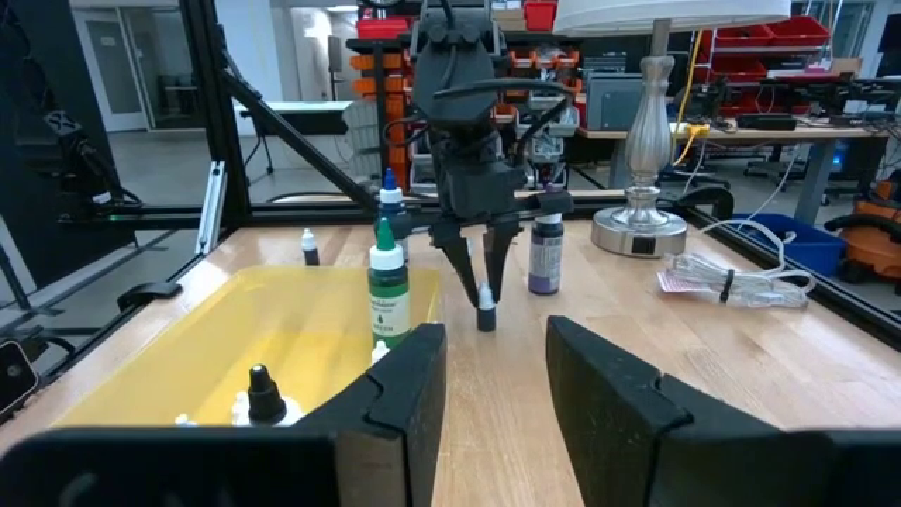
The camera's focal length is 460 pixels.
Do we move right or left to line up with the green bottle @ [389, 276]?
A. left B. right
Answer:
A
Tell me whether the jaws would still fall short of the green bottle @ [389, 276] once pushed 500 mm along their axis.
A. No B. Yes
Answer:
A
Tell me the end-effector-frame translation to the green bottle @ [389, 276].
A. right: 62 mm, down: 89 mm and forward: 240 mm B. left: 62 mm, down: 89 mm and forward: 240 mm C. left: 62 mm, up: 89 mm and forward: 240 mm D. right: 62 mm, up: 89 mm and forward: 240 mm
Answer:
B
